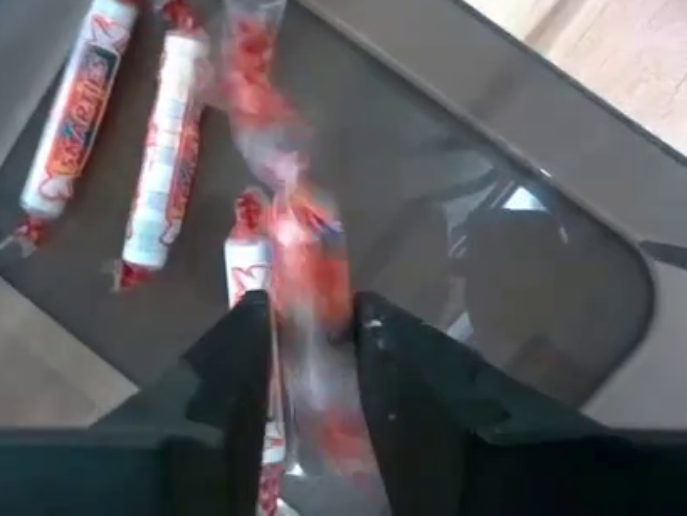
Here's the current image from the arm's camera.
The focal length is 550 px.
<question>In the wrist camera image, does the gripper need to move up or down to point straight at the wrapper at pixel (170,153)? Tell me briefly.</question>
<answer>Shift up, then it points at the wrapper at pixel (170,153).</answer>
<question>By how much should the gripper move forward to bring its tips level with the wrapper at pixel (170,153) in centimetres? Tell me briefly.</question>
<answer>About 4.6 cm.</answer>
<question>How far must the arm move sideways so the gripper is aligned with the wrapper at pixel (170,153) in centimetres? Tell me briefly.</question>
<answer>Approximately 3.5 cm to the left.</answer>
